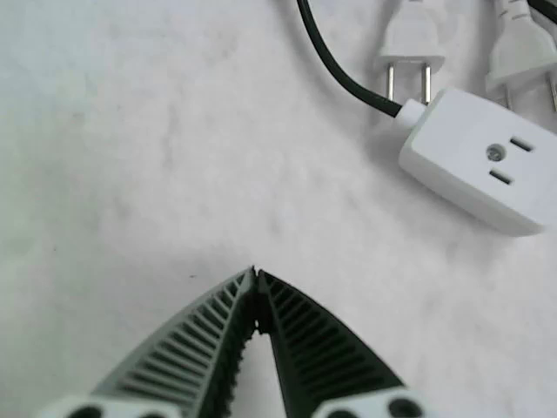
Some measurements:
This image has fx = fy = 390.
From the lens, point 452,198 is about 4.8in away.
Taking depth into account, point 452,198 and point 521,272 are 1.2in apart.
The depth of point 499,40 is 4.9in.
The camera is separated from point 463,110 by 4.6in.
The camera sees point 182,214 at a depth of 5.3in.
